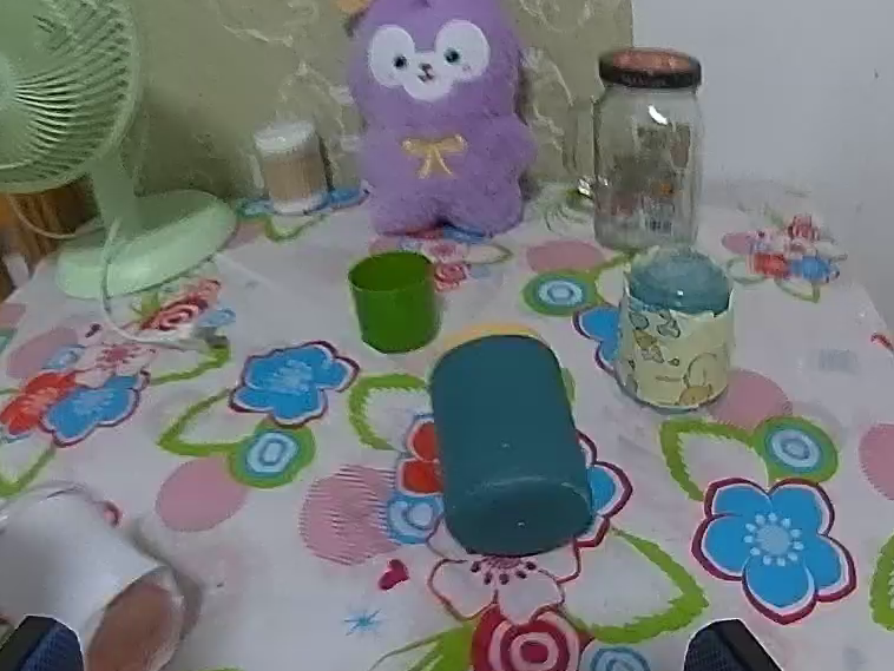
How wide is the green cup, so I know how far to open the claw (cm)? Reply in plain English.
The true width of the green cup is 5.0 centimetres.
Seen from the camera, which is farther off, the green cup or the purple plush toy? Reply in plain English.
Comparing how far the green cup and the purple plush toy are from the camera, the farther is the purple plush toy.
